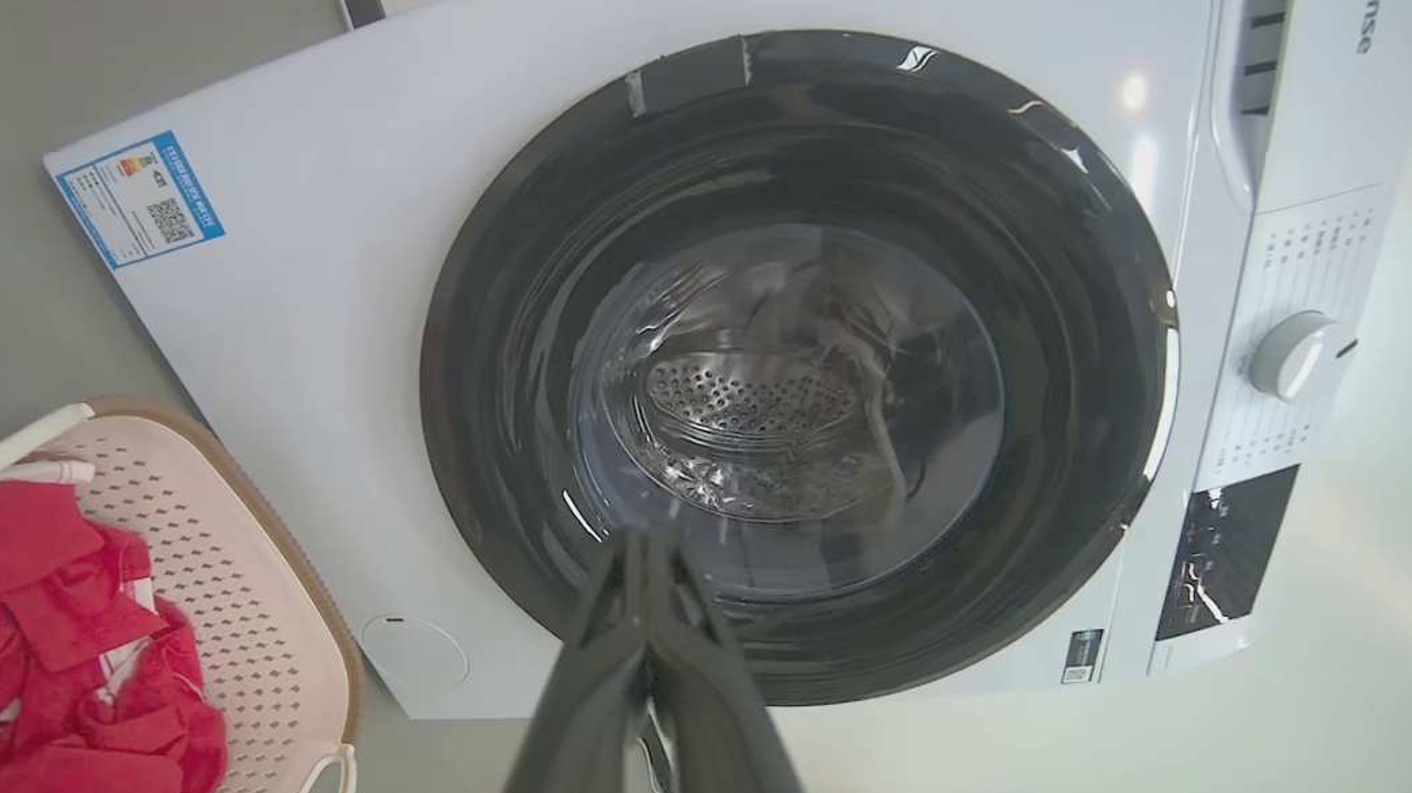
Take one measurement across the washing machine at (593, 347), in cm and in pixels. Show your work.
Real size ≈ 86.7 cm
Edges: (162, 347), (1355, 347)
Apparent size = 1355 − 162 = 1193 px
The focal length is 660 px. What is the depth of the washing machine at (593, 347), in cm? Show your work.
Depth = focal length × real size ÷ apparent size = 660 × 86.7 ÷ 1193 = 48.0 cm
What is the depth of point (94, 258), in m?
0.51
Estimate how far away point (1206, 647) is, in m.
0.57
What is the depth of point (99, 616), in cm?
43.7
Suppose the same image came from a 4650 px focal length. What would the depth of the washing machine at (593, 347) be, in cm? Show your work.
Depth = focal length × real size ÷ apparent size = 4650 × 86.7 ÷ 1193 = 337.9 cm
